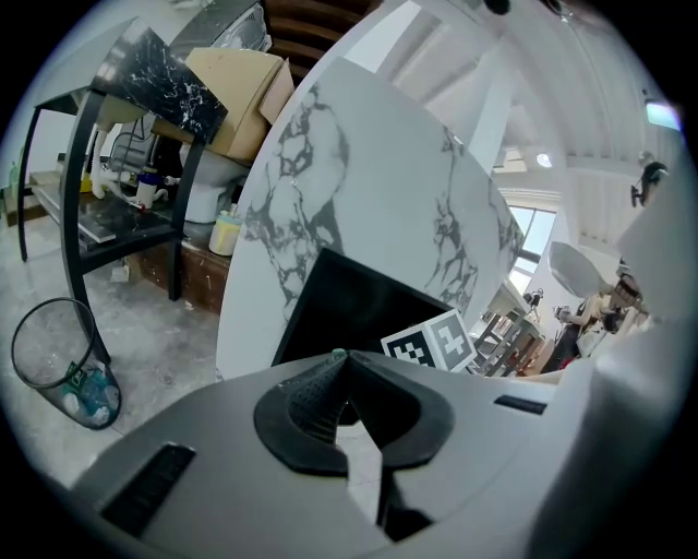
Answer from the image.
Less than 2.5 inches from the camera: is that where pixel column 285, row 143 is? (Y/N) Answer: N.
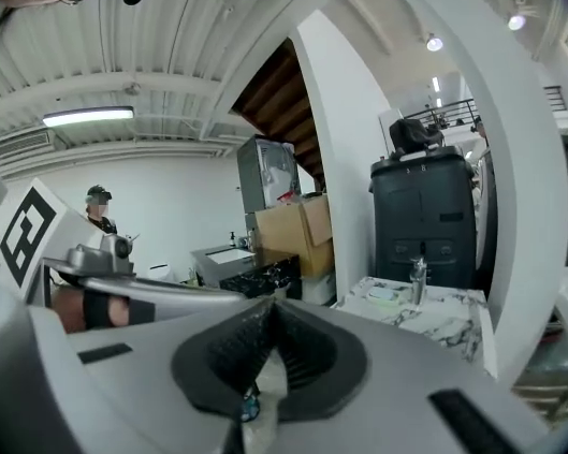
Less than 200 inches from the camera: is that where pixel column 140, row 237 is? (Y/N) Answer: Y.
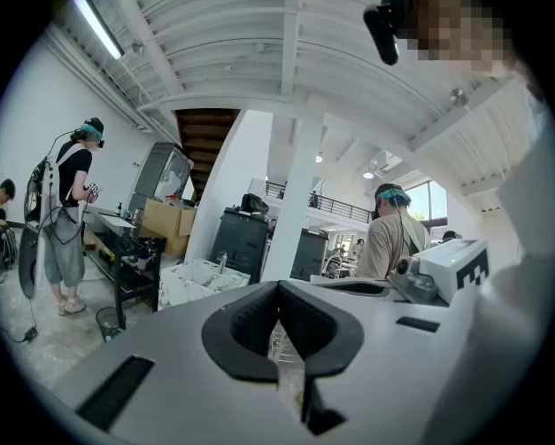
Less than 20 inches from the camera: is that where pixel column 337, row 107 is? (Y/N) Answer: N.
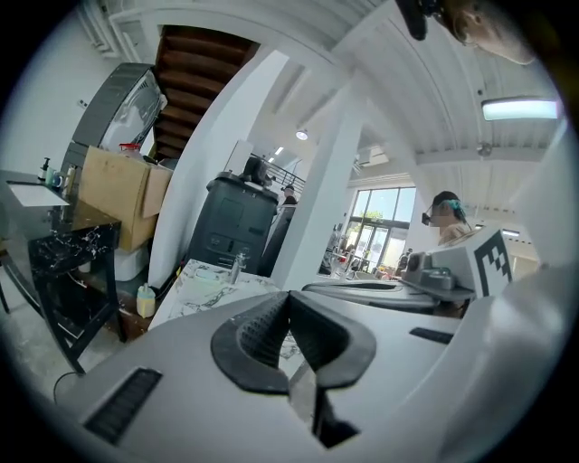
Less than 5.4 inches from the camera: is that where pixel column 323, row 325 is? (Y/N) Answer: Y.
